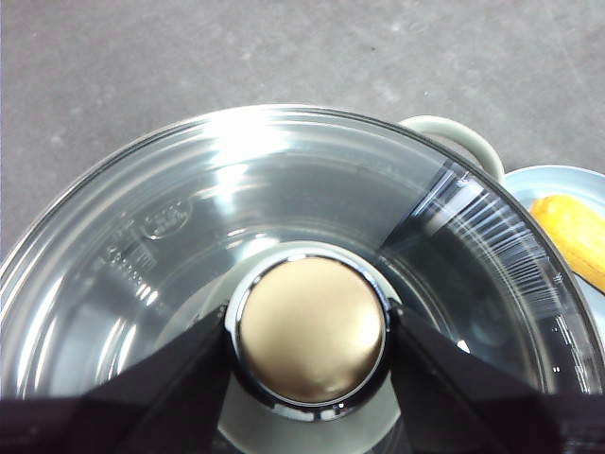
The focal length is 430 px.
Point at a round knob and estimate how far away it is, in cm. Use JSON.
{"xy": [312, 323], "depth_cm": 10.5}
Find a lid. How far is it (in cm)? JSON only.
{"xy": [152, 241], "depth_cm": 20.6}
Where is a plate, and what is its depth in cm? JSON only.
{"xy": [530, 183], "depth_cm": 35.5}
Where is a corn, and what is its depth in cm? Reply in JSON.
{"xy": [574, 227], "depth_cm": 31.6}
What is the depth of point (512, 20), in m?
0.451
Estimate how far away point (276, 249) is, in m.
0.140
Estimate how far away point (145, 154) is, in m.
0.195
